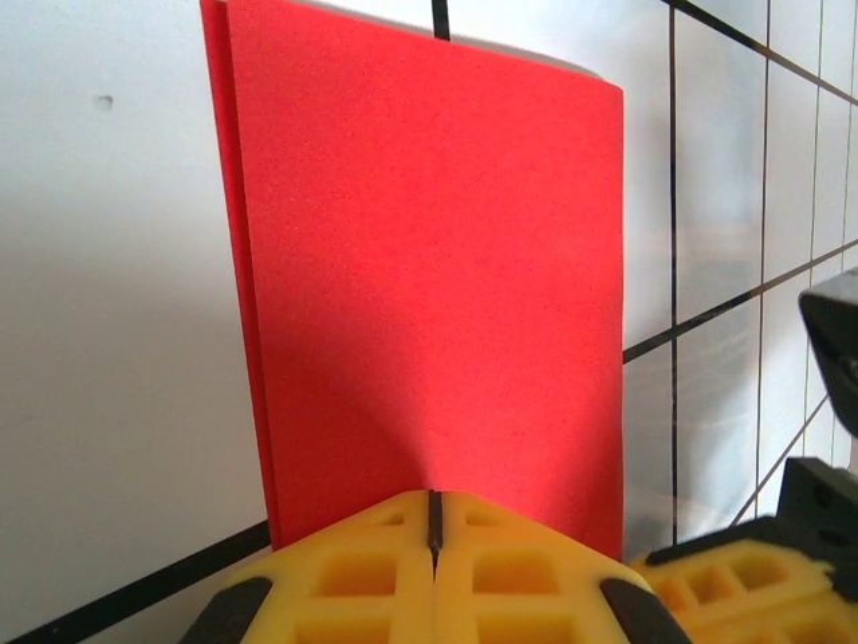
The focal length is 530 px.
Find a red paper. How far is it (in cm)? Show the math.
Pixel: (426, 211)
Opposite edges: (412, 35), (412, 487)
Span in the image = 487 − 35 = 452 px
Physical span ≈ 7.0 cm
Depth = focal length × physical span ÷ span in the image = 530 × 7.0 ÷ 452 = 8.2 cm
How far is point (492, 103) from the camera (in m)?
0.09
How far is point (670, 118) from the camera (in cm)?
14.0
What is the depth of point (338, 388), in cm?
7.5
